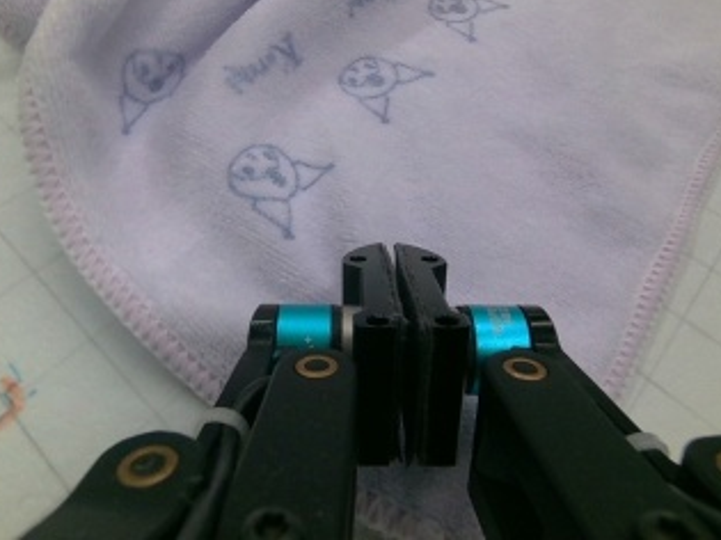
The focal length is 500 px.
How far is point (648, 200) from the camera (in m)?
0.134
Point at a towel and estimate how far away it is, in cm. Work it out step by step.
Pixel: (271, 129)
Edge pixels: (42, 195), (701, 195)
Span in the image = 701 - 42 = 659 px
Physical span ≈ 16.4 cm
Depth = focal length × physical span / span in the image = 500 × 16.4 / 659 = 12.4 cm
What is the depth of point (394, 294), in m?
0.086
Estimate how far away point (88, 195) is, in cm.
10.1
